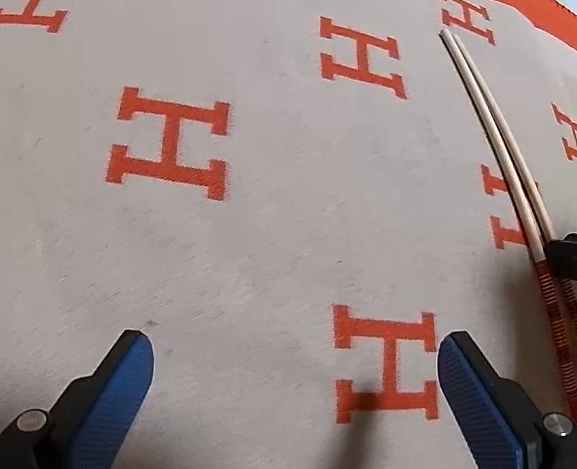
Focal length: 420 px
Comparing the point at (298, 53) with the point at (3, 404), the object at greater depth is the point at (298, 53).
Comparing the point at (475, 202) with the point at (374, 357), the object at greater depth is the point at (475, 202).
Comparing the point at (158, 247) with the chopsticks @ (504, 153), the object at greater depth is the chopsticks @ (504, 153).
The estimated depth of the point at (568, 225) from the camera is 21 cm.
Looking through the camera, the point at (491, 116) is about 21 cm away.
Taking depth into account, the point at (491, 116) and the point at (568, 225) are 8 cm apart.
